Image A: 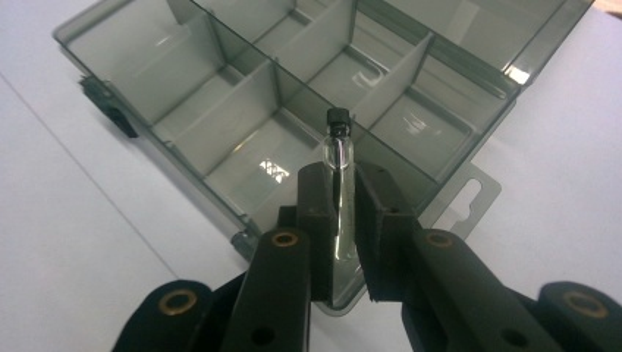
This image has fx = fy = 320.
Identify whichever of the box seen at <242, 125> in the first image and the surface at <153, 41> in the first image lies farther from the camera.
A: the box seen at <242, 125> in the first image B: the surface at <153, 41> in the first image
B
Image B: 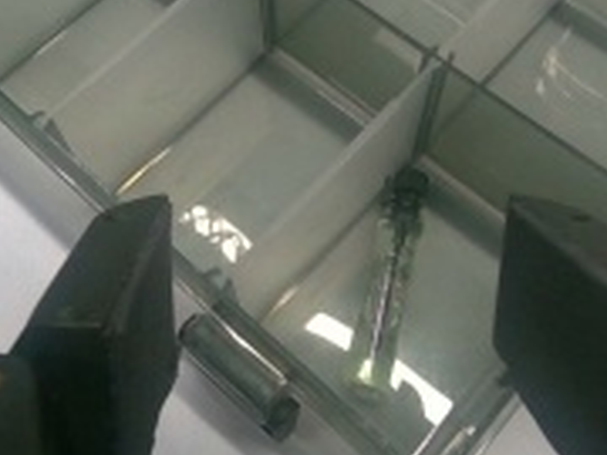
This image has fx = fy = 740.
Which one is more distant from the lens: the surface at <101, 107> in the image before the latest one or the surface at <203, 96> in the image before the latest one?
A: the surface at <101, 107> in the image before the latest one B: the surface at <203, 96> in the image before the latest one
B
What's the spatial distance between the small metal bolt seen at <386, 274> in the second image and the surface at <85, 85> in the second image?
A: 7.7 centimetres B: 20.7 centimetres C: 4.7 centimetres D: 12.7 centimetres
A
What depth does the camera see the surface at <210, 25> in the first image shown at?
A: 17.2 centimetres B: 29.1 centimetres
A
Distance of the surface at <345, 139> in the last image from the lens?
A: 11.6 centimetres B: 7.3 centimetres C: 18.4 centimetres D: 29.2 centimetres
C
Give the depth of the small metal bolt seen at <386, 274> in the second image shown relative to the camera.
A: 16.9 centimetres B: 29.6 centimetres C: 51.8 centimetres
A
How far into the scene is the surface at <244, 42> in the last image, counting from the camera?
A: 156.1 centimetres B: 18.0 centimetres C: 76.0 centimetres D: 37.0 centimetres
B
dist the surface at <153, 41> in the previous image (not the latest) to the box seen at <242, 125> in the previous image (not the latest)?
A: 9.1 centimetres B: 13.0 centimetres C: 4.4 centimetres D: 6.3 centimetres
A
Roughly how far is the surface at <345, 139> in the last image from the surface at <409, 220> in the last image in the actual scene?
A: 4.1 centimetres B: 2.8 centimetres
B
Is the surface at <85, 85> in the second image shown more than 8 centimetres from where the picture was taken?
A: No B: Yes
B
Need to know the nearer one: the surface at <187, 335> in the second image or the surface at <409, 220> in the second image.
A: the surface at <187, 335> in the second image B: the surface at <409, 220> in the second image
A
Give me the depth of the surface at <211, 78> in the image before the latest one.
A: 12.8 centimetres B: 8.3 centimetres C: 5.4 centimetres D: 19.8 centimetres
D
